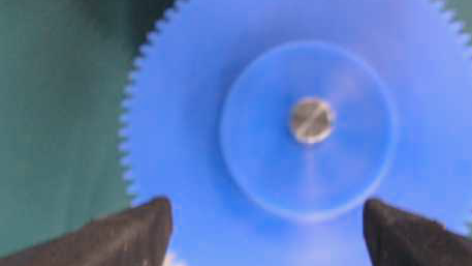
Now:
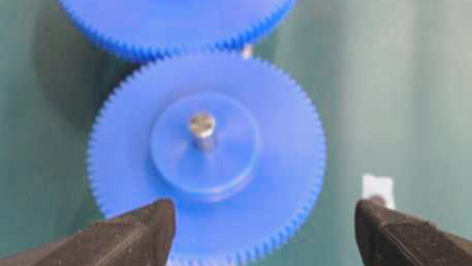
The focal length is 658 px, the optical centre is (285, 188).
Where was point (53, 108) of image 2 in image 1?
[69, 7]
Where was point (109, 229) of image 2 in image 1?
on the gripper
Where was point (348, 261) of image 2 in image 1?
out of view
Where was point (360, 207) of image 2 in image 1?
on the gripper
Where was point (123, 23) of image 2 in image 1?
out of view
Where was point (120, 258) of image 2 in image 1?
on the gripper
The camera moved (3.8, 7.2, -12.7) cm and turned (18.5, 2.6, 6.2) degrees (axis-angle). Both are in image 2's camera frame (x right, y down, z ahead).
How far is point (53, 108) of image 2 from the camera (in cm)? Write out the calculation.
Same point in image 1: (69, 7)
Lens distortion: small
Without the rotation = (69, 7) rotated by (-18.5, -2.6, -6.2) degrees = (35, 248)
Disparity in y = 248 − 108 = 140 px
Pixels from centre = 248 − 188 = 60 px
Depth = (focal length × move down − pixels from centre × move ahead) ÷ disparity = (658 × 7.2 − 60 × (-12.7)) ÷ 140 = (4737.6 − (-762)) ÷ 140 = 5499.6 ÷ 140 = 39.3 cm
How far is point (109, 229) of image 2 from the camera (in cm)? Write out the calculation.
Same point in image 1: it moves with the camera, so can't triangulate
Depth by eye ≈ 13.2 cm
